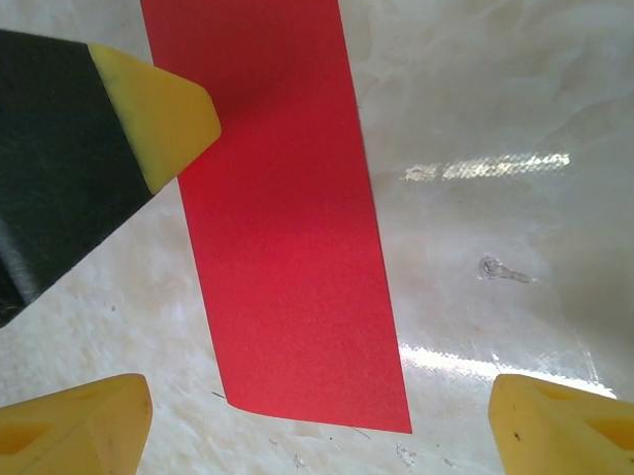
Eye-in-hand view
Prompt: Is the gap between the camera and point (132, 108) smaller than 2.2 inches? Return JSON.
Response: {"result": false}

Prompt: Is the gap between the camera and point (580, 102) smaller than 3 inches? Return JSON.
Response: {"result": false}

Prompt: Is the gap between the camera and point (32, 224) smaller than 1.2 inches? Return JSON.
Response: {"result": false}

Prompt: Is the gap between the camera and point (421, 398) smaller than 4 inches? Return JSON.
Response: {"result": false}

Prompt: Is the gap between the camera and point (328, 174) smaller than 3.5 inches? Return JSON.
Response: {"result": false}

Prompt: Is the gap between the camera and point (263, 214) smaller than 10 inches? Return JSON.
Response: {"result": true}

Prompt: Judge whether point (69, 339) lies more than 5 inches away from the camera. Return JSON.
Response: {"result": true}

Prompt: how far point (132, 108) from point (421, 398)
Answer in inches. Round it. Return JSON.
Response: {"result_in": 5}

